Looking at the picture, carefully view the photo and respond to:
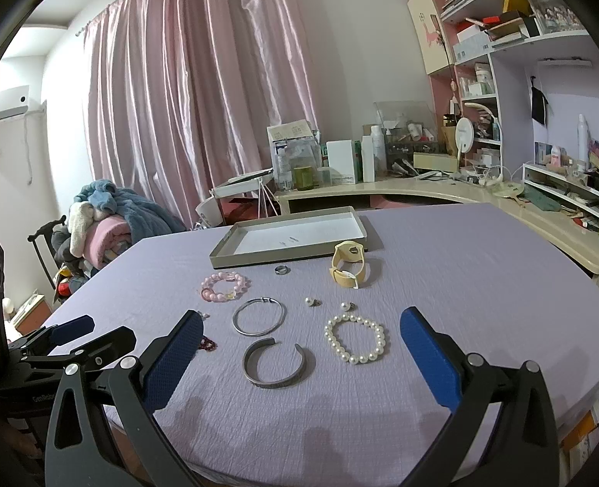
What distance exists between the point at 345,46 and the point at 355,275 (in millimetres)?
1327

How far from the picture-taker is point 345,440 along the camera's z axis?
138 millimetres

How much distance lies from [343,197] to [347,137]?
1.462 feet

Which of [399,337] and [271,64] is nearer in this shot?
[399,337]

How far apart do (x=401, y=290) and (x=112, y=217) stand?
1281 millimetres

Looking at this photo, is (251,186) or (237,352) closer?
(237,352)

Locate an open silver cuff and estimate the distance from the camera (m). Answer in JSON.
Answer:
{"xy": [274, 366], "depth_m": 0.225}

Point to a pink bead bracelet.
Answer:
[225,286]

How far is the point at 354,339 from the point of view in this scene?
242 mm

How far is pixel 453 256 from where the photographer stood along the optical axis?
34.3 cm

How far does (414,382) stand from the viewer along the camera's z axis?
173mm

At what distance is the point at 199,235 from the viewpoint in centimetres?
65.1

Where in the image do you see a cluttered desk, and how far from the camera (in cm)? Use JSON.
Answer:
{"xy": [418, 185], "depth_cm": 83.4}

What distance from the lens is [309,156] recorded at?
0.963 metres

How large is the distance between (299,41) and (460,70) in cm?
82.8

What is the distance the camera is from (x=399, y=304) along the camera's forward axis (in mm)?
277

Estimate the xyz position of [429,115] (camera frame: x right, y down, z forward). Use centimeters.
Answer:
(73.3, -72.5, 104.8)

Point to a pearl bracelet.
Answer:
(355, 339)

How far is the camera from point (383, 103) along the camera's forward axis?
1071mm

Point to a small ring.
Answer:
[281, 270]

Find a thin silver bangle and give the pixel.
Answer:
(259, 316)

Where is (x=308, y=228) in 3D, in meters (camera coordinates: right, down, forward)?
(0.020, -0.036, 0.556)

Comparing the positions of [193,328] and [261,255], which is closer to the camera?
[193,328]
